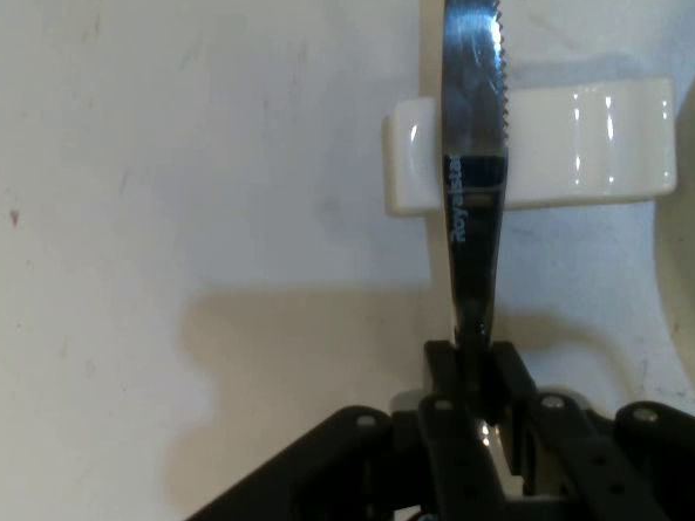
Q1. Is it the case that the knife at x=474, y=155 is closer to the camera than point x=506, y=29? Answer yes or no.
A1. Yes

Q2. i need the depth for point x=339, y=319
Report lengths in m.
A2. It's roughly 0.214 metres from the lens.

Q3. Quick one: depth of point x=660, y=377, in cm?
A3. About 20.2 centimetres from the camera.

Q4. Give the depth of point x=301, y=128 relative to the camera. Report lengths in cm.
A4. The depth is 21.5 centimetres.

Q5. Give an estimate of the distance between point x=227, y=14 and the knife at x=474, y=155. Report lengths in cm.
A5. roughly 9.8 centimetres

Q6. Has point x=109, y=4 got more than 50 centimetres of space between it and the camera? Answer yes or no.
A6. No

